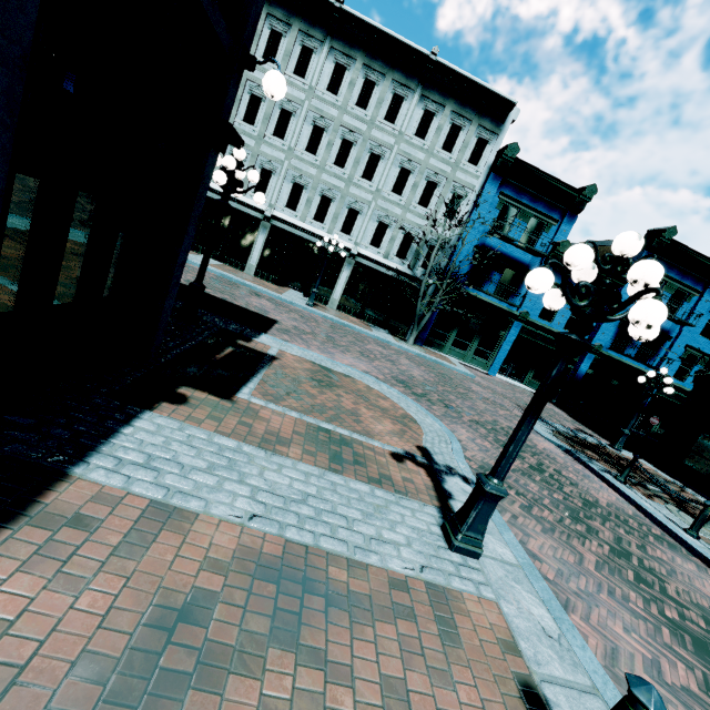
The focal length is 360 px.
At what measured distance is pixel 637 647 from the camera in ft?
12.7

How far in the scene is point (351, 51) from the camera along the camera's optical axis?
17562 millimetres

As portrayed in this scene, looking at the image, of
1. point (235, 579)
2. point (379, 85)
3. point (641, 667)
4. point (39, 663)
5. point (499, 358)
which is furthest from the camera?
point (499, 358)

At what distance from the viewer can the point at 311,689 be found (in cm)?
216

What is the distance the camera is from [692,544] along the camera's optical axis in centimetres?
734

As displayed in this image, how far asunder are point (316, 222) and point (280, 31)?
350 inches

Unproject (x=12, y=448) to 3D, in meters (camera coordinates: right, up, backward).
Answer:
(-2.76, -0.76, -2.87)

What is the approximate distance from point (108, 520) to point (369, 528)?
2.34 metres

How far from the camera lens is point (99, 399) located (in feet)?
12.8

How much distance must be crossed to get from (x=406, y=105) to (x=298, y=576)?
71.2ft

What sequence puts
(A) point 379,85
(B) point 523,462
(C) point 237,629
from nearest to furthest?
(C) point 237,629
(B) point 523,462
(A) point 379,85

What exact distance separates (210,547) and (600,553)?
602 cm

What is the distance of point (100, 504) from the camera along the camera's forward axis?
275cm

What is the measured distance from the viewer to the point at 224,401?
16.7ft

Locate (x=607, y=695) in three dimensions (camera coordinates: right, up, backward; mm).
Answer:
(2088, -2814, -2938)

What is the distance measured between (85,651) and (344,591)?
1714 mm

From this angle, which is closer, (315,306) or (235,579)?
(235,579)

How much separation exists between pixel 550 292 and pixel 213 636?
172 inches

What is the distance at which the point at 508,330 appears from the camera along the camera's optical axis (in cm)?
2117

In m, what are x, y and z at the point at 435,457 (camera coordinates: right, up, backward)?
(1.40, -1.79, -6.18)

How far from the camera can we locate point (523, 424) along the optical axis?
12.3 ft

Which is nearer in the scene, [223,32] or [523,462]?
[223,32]

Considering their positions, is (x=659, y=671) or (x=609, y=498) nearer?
(x=659, y=671)
